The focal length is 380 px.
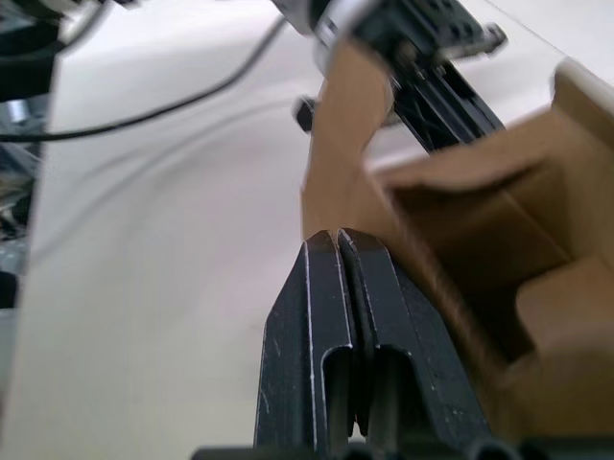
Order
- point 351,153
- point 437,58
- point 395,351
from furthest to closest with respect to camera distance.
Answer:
point 437,58, point 351,153, point 395,351

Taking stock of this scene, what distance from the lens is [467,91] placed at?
154 millimetres

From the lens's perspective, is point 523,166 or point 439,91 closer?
point 523,166

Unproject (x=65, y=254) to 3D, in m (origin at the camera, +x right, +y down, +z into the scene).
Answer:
(-0.133, 0.014, 0.203)

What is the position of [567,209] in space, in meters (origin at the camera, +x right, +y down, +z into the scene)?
(0.063, -0.005, 0.091)

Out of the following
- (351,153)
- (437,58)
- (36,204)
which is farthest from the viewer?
(36,204)

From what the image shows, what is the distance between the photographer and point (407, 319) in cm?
6.2

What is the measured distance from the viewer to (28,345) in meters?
0.177

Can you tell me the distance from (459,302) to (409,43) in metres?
0.113

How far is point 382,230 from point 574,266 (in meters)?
0.044

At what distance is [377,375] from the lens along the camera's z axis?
6.0 cm

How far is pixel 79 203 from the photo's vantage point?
0.725 feet

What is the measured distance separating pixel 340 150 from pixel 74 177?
20.8 cm

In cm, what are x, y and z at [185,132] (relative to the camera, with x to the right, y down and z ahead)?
(-7.9, -6.1, 24.1)

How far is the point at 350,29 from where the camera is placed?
5.99 inches

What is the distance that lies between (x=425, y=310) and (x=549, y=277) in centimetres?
4.0

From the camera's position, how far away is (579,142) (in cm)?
8.8

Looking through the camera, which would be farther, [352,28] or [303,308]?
[352,28]

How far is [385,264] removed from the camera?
0.072 m

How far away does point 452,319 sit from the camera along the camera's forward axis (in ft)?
0.228

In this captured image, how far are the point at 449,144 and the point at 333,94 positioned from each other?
80mm

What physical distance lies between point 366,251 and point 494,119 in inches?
4.42
